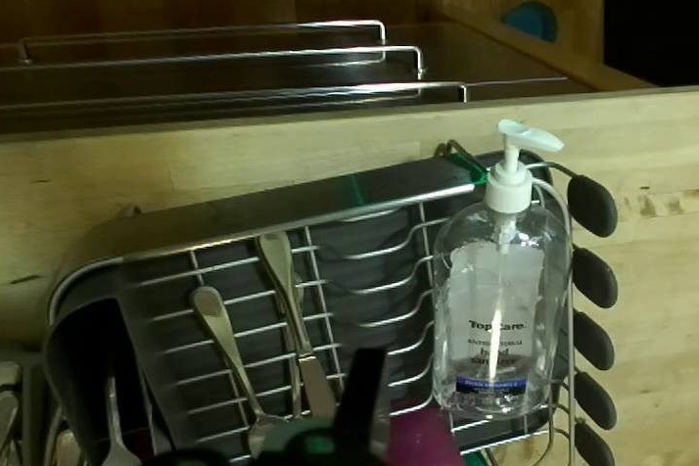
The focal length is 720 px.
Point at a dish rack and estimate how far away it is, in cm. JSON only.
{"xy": [355, 209], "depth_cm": 46.5}
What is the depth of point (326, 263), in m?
0.552
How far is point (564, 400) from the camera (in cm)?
67.1
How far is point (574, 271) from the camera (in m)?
0.556
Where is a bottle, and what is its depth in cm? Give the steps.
Location: (503, 243)
Edge pixels: (434, 269), (568, 269)
Size in the image = 568 - 434 = 134 px
Actual size ≈ 9.5 cm
Depth = focal length · actual size / size in the image = 720 · 9.5 / 134 = 51.0 cm
